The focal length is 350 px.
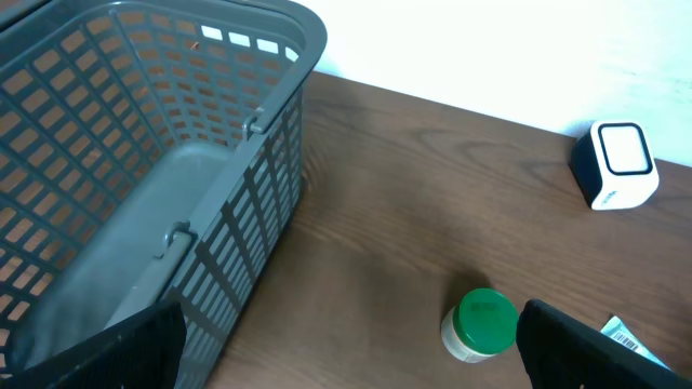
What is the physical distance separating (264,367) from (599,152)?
0.557m

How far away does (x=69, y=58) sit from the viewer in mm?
363

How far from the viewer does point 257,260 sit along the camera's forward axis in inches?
16.16

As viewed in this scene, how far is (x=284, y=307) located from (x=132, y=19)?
0.386 m

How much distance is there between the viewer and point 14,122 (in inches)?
13.34

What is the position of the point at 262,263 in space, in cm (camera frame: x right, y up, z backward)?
(-10.7, -8.4, -43.2)

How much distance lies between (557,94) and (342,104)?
375 millimetres

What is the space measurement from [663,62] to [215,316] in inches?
26.57

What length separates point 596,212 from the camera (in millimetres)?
549

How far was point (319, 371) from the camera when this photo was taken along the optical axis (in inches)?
16.50

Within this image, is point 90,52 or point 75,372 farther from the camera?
point 90,52

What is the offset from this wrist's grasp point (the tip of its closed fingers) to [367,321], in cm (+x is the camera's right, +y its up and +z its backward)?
(2.4, -13.0, -35.7)

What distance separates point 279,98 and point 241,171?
0.068 meters

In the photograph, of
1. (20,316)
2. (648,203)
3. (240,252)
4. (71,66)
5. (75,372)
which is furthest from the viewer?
(648,203)

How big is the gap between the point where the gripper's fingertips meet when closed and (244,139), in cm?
19.1

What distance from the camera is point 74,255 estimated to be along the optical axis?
443 mm

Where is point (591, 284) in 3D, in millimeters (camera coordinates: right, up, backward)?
(338, -126, -485)

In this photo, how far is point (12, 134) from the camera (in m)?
0.339

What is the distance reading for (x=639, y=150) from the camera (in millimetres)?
523

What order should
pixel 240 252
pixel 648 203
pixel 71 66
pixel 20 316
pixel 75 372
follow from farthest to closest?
pixel 648 203 → pixel 20 316 → pixel 71 66 → pixel 240 252 → pixel 75 372

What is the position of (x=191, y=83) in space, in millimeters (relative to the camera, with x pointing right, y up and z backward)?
(-207, 146, -460)

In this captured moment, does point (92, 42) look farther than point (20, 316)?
No

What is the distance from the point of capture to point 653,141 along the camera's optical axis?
59.3cm

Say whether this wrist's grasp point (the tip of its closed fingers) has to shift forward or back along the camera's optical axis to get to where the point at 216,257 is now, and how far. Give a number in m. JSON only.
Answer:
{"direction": "forward", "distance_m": 0.192}

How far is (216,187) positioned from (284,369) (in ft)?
0.930

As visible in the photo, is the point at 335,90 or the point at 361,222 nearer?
the point at 361,222

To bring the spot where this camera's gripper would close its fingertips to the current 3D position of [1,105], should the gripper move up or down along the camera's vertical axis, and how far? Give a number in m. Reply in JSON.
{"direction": "up", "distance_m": 0.117}
